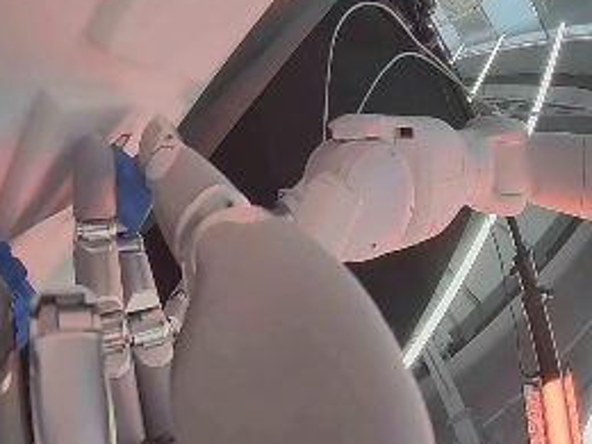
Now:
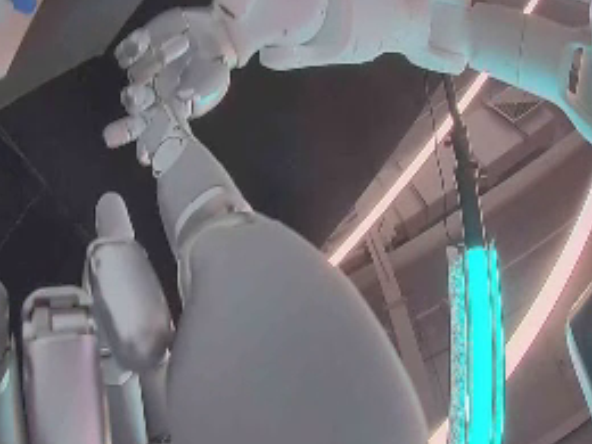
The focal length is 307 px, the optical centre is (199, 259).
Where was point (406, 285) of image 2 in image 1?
[467, 394]
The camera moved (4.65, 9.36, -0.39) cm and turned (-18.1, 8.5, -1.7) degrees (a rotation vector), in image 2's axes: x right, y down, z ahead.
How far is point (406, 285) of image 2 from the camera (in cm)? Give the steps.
In image 1: (467, 394)
Lens distortion: too large to triangulate
Depth ≈ 264.2 cm
